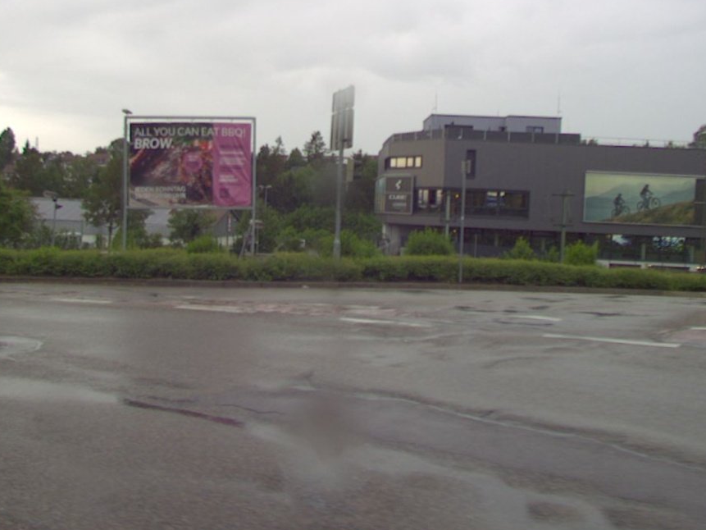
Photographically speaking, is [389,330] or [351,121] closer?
[389,330]

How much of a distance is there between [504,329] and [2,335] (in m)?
6.49

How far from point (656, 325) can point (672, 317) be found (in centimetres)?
159

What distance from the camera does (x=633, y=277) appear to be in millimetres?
24551

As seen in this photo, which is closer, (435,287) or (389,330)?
(389,330)

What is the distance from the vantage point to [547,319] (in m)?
12.3

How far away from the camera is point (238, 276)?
1866 cm

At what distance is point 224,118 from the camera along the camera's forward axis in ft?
64.6

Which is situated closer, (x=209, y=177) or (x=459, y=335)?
(x=459, y=335)

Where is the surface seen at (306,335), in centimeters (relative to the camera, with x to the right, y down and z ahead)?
(-59, 85, 1024)

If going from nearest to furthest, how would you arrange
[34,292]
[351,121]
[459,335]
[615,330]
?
[459,335]
[615,330]
[34,292]
[351,121]

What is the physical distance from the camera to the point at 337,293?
713 inches

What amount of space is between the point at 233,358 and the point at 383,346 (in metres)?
11.0

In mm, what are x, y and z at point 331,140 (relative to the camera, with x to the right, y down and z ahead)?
(-560, -3064, 20596)

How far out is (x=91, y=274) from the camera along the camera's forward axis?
18.7 meters

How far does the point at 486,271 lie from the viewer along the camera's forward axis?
843 inches

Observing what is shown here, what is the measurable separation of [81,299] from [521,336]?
867 cm

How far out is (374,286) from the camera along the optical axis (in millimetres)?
18940

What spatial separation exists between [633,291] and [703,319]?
1207cm

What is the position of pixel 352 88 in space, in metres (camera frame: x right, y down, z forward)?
(-0.04, -4.05, 19.12)

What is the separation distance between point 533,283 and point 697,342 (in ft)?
40.9

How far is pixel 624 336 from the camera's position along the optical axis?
10338 millimetres

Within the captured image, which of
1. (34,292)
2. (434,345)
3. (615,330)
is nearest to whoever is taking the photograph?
(434,345)
